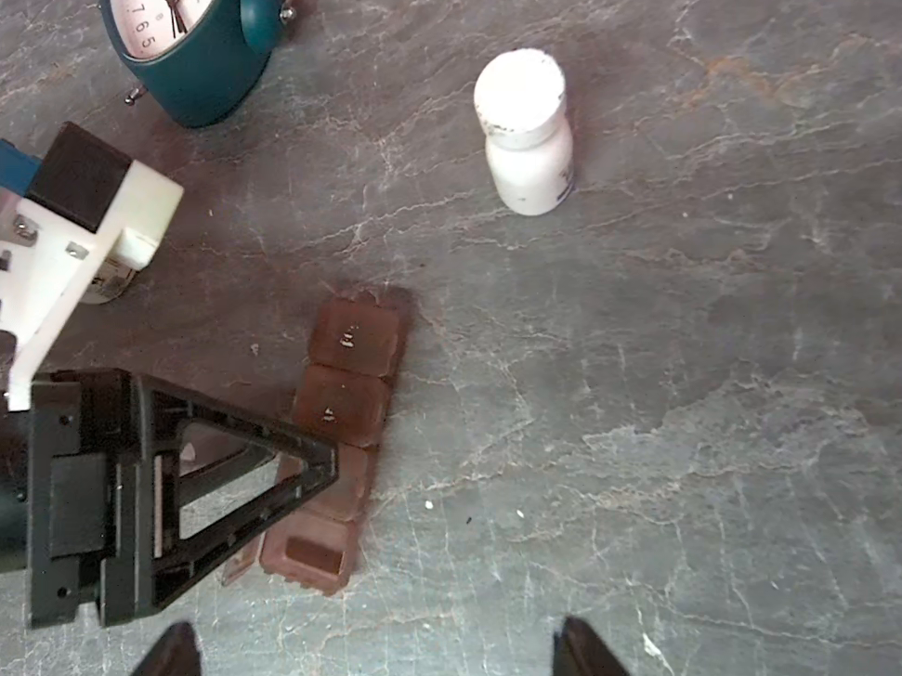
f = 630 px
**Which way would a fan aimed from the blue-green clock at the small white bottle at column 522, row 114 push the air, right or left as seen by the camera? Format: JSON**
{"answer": "right"}

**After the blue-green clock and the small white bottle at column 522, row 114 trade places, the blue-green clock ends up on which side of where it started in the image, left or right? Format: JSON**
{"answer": "right"}

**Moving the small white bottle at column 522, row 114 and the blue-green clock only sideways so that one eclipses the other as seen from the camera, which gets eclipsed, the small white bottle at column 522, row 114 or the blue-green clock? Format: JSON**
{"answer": "the blue-green clock"}

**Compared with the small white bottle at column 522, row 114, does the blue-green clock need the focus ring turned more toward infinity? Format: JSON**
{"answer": "yes"}

